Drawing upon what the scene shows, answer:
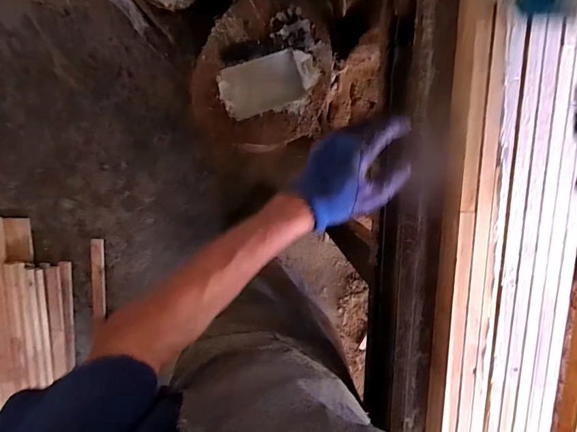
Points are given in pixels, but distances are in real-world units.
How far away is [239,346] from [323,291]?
3.154 ft

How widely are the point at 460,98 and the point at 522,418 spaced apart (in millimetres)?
414

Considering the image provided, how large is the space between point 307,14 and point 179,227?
0.822 metres

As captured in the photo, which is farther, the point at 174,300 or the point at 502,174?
the point at 502,174

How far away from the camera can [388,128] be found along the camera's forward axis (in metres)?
0.425

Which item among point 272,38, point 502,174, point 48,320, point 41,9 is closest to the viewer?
point 502,174

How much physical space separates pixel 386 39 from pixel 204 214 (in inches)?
35.68

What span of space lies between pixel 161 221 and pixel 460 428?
1.095m

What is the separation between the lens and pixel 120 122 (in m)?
1.266

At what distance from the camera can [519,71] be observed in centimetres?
41.9

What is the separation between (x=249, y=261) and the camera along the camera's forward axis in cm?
41.8

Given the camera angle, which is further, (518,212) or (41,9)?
(41,9)

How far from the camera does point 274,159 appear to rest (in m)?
1.324

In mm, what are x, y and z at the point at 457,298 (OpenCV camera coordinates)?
(202, 98, 463)

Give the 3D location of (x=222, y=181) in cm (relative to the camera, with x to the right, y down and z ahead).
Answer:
(-22.7, -11.7, 131.8)

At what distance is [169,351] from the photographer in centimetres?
39.6

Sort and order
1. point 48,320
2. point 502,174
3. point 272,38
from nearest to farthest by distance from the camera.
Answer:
point 502,174 < point 272,38 < point 48,320

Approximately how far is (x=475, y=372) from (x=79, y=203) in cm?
126.6

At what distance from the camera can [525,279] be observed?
18.29 inches

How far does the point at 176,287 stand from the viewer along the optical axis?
1.268ft

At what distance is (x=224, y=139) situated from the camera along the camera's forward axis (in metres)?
1.260

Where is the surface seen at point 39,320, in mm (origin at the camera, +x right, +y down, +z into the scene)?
(-861, 362, 1336)

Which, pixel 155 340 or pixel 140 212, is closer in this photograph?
pixel 155 340
